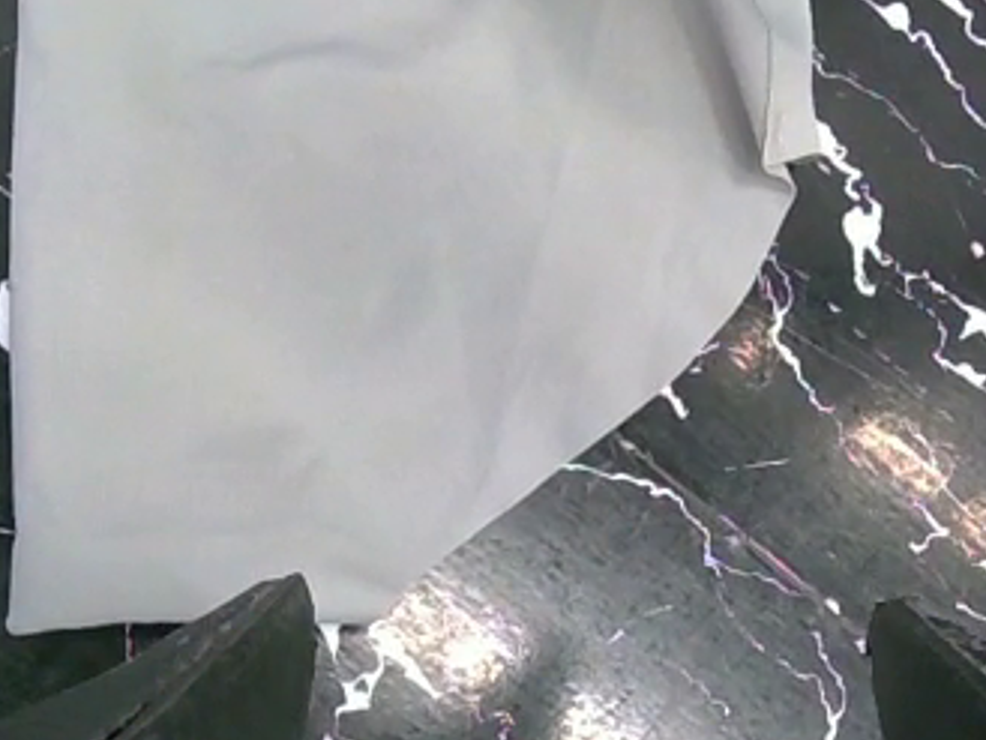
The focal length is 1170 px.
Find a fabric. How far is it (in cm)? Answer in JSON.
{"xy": [418, 109], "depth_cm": 23.8}
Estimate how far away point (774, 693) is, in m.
0.241
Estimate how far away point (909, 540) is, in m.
0.256
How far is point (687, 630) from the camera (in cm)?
23.8
